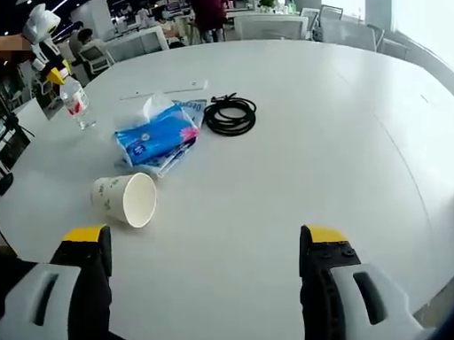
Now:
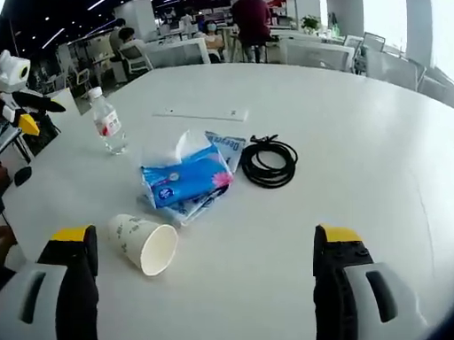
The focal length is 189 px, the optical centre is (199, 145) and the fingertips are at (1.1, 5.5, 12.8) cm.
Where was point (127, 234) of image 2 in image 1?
[108, 190]
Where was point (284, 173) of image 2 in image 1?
[245, 121]
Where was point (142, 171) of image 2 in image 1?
[116, 136]
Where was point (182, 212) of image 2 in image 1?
[156, 165]
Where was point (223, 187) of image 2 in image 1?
[191, 140]
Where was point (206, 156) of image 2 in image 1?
[171, 114]
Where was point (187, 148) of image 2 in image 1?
[154, 109]
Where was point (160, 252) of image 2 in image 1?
[142, 204]
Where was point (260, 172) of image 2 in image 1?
[223, 123]
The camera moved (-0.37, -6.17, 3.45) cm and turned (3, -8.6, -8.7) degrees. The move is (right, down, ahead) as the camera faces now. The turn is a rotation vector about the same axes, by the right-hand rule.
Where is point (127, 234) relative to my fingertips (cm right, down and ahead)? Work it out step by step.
In image 1: (108, 190)
Lens distortion: too large to triangulate
Depth ≈ 21.7 cm
Right of the camera ≈ -9.6 cm
Down from the camera ≈ 11.9 cm
Offset = (right, down, depth) - fingertips = (-9.6, 11.9, 21.7) - (1.1, 5.5, 12.8) = (-10.7, 6.4, 8.9) cm
If I closed now, would that point be between the fingertips? no
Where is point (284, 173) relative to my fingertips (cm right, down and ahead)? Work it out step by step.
In image 1: (245, 121)
Lens distortion: too large to triangulate
Depth ≈ 31.8 cm
Right of the camera ≈ 15.4 cm
Down from the camera ≈ 5.0 cm
Offset = (right, down, depth) - fingertips = (15.4, 5.0, 31.8) - (1.1, 5.5, 12.8) = (14.3, -0.5, 19.0) cm
If I closed now, would that point be between the fingertips? no
